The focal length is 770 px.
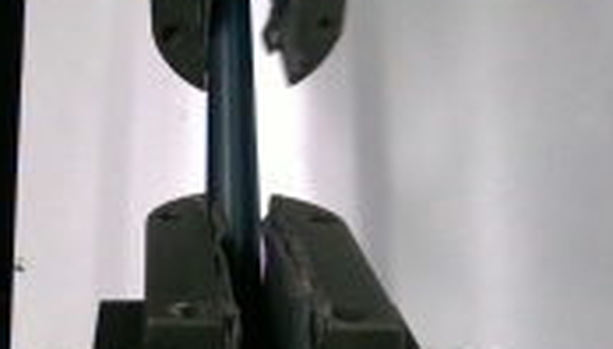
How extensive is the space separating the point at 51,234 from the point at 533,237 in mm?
122

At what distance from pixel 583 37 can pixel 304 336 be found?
166mm

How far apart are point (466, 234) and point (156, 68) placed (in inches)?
3.65

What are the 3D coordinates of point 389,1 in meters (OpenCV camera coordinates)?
(0.021, -0.047, 0.219)

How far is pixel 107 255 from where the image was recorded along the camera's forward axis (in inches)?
7.69

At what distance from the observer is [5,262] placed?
0.306 m

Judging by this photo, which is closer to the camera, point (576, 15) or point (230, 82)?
point (230, 82)

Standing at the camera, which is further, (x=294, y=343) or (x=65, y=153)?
(x=65, y=153)

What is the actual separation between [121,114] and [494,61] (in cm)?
10.0

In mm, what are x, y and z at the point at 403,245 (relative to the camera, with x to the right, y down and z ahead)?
(23, 18, 199)

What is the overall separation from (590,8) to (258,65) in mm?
88

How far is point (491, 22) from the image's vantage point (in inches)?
8.57

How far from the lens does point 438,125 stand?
20.9 centimetres

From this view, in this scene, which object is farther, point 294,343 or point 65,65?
point 65,65

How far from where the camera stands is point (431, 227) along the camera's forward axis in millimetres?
200

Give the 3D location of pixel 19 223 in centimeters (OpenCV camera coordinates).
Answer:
(-7.7, 1.3, 19.7)

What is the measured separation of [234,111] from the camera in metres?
0.100

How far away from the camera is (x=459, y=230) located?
200 millimetres

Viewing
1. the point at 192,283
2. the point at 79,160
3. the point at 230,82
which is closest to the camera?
the point at 192,283

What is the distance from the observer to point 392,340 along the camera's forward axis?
72 mm

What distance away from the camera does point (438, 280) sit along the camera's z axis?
196 mm

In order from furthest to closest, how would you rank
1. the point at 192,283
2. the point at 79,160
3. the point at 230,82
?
the point at 79,160 → the point at 230,82 → the point at 192,283
